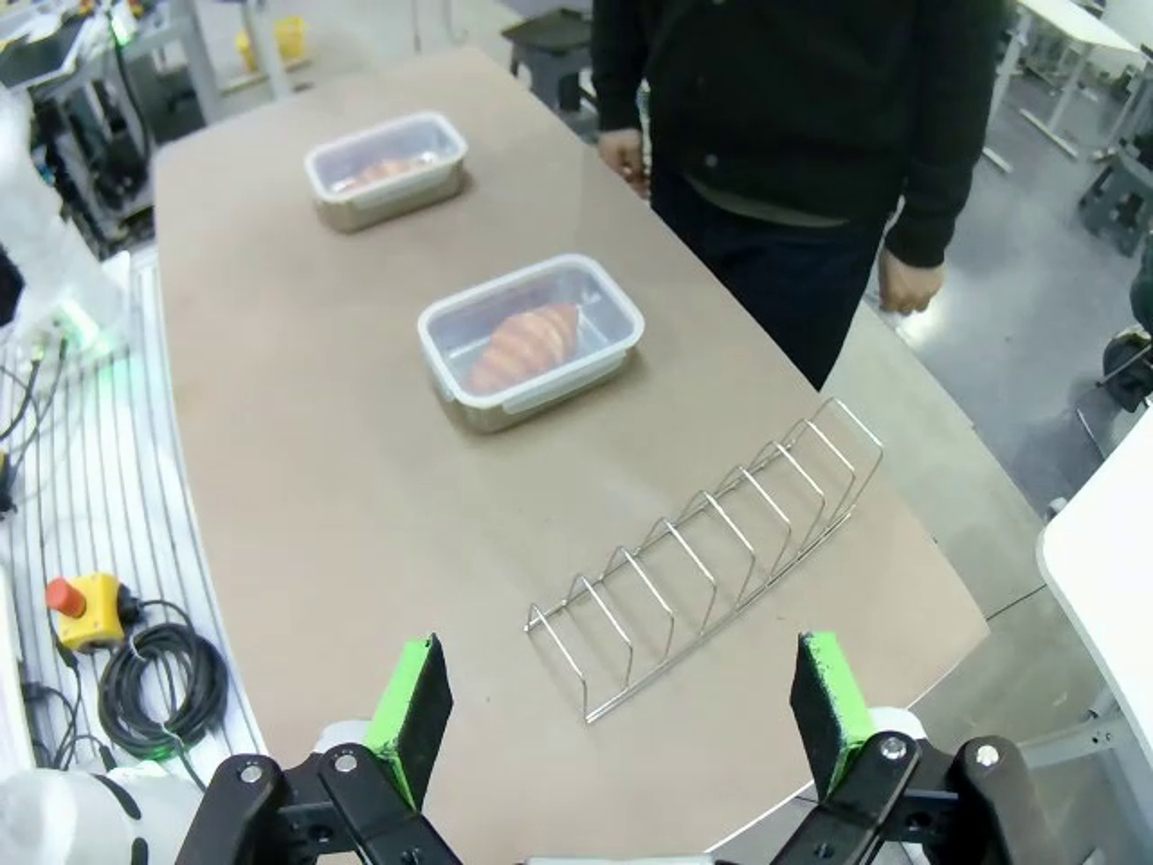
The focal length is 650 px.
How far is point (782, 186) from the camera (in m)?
0.678
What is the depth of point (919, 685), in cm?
47.7
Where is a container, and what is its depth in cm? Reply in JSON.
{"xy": [458, 325], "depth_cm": 62.3}
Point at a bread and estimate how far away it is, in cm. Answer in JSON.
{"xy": [534, 341], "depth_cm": 62.2}
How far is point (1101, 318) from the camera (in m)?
1.977
